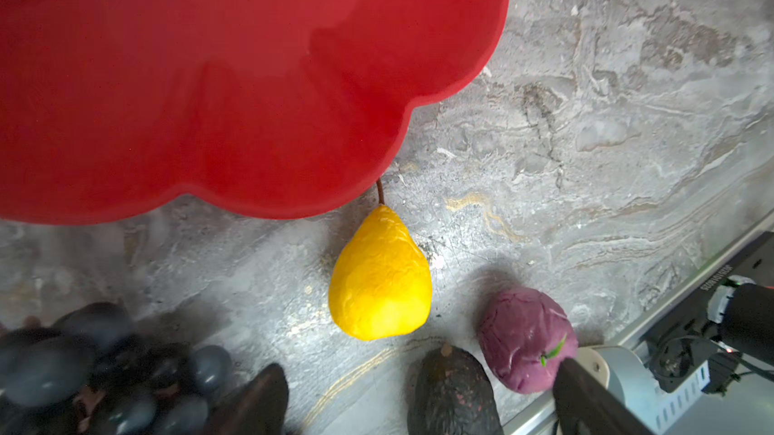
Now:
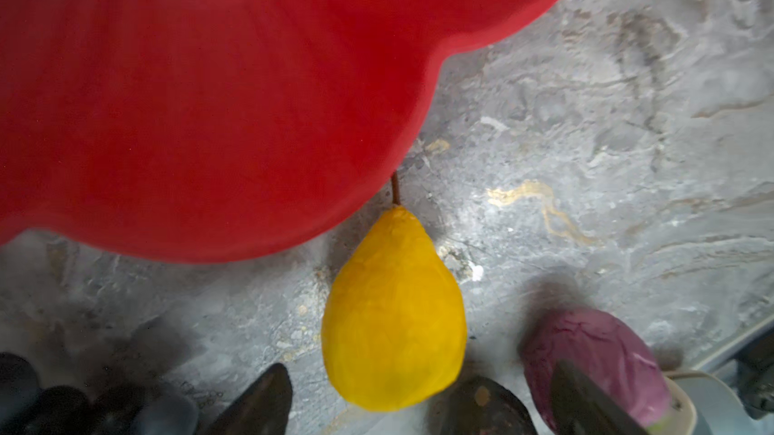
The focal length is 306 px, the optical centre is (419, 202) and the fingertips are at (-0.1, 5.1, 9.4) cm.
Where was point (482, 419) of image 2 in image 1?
[446, 365]
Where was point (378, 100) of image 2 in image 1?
[376, 131]
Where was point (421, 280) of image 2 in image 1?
[401, 248]
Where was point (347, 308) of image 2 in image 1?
[352, 266]
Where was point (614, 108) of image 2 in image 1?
[526, 144]
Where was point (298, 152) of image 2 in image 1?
[326, 160]
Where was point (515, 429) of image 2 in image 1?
[471, 371]
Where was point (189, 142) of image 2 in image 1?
[258, 152]
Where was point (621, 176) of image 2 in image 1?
[536, 191]
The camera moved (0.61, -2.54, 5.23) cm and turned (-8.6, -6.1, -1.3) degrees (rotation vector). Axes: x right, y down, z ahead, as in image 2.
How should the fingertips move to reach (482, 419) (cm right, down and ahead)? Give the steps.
In image 1: (446, 365)
Lens distortion: small
Without the rotation = (446, 365) rotated by (8.6, 6.1, 1.3) degrees = (473, 313)
Shift in y = 313 - 419 = -106 px
Pixels from centre = 313 - 202 = 111 px
Depth = (focal length * move down - pixels from centre * move ahead) / shift = (306 * (-2.54) - 111 * 5.23) / (-106) = (-777.24 - 580.53) / (-106) = -1357.77 / (-106) = 12.8 cm
Right of the camera: about 2.6 cm
Down from the camera: about 8.5 cm
From the fingertips = (right, down, depth) - fingertips = (2.6, 8.5, 12.8) - (-0.1, 5.1, 9.4) = (2.7, 3.4, 3.4) cm
Would the fingertips close on that exact spot? no
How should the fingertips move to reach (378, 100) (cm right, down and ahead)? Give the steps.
In image 1: (376, 131)
Lens distortion: small
Without the rotation = (376, 131) rotated by (8.6, 6.1, 1.3) degrees = (410, 81)
Shift in x = 410 - 378 = 32 px
Pixels from centre = 410 - 419 = -9 px
Depth = (focal length * move right - pixels from centre * move ahead) / shift = (306 * 0.61 - (-9) * 5.23) / 32 = (186.66 - (-47.07)) / 32 = 233.73 / 32 = 7.3 cm
Right of the camera = (x - centre x) * depth / focal length = (378 - 419) * 7.3 / 306 = -1.0 cm
Down from the camera = (y - centre y) * depth / focal length = (100 - 202) * 7.3 / 306 = -2.4 cm
From the fingertips = (right, down, depth) - fingertips = (-1.0, -2.4, 7.3) - (-0.1, 5.1, 9.4) = (-0.9, -7.5, -2.1) cm
Would the fingertips close on that exact spot? no
